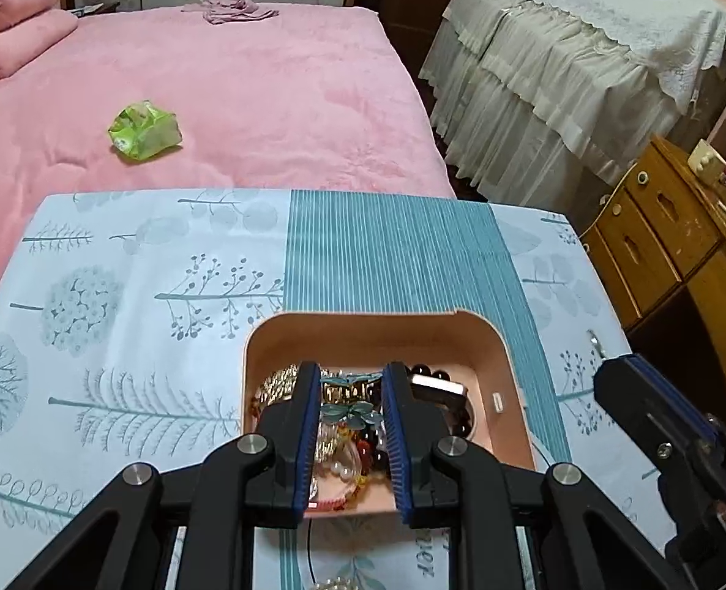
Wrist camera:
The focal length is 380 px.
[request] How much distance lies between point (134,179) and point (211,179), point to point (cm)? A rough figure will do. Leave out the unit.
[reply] 13
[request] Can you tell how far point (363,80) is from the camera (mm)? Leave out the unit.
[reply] 849
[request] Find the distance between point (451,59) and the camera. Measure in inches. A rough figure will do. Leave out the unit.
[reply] 65
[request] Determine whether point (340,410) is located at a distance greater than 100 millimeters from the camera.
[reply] Yep.
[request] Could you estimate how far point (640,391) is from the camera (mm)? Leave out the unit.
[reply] 96
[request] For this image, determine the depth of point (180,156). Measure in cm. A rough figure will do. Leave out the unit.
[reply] 56
